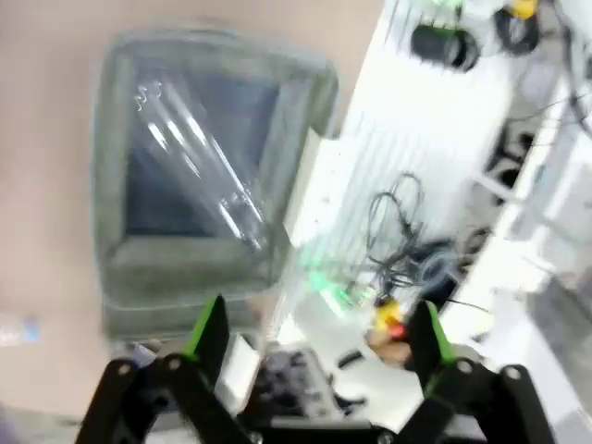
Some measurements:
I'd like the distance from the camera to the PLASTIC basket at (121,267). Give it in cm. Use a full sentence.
In this image, the depth of the PLASTIC basket at (121,267) is roughly 36.0 centimeters.
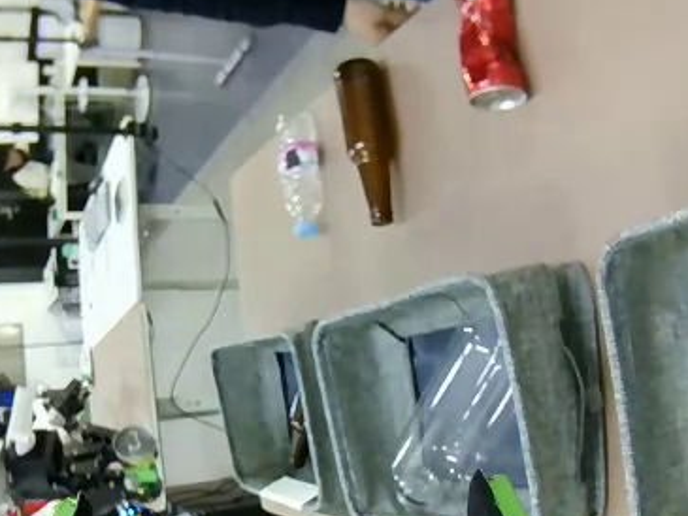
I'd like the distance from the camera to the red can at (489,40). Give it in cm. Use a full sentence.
In this image, the depth of the red can at (489,40) is roughly 57.7 centimeters.
